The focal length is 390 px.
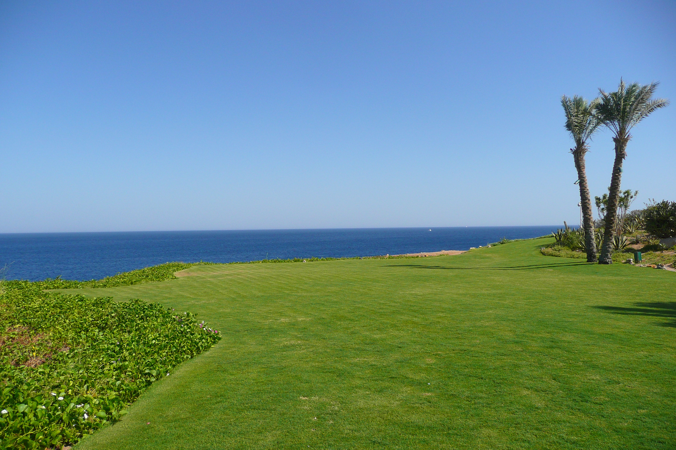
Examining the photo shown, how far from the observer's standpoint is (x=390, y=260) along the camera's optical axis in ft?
106

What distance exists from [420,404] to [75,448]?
15.3 feet

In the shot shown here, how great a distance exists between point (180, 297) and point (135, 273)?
1228cm

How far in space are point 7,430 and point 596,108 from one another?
29.8 meters

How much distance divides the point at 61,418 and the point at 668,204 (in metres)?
40.2

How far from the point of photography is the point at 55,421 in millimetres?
5141

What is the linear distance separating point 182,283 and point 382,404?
17005mm

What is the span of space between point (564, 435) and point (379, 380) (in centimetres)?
285

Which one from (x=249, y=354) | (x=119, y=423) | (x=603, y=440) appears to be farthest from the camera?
(x=249, y=354)

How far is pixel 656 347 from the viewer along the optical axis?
7.94 metres

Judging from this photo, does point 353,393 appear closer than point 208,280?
Yes

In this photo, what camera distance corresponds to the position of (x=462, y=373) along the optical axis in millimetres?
6902

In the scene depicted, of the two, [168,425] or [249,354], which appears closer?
[168,425]

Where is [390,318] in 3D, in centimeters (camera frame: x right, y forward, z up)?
(152, 1120, -267)

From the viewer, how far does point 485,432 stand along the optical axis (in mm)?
4969

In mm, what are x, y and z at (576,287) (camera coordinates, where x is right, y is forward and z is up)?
(9692, 15875, -2525)

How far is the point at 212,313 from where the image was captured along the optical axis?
41.9 feet

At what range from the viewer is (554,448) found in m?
4.61

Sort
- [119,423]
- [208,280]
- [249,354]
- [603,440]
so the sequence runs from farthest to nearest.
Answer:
[208,280] > [249,354] > [119,423] > [603,440]

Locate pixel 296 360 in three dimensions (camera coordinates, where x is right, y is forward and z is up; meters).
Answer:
(-0.84, 7.96, -2.76)

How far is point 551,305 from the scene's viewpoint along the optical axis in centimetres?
1233

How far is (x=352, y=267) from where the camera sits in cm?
2584

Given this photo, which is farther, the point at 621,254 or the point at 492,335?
the point at 621,254
